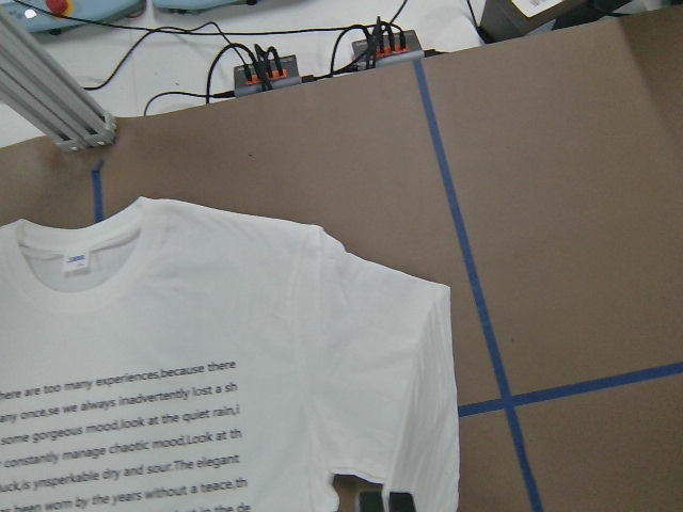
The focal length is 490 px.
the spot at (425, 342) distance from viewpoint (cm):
47.8
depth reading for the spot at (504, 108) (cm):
56.7
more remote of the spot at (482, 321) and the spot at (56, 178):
spot at (56, 178)
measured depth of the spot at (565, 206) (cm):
53.1
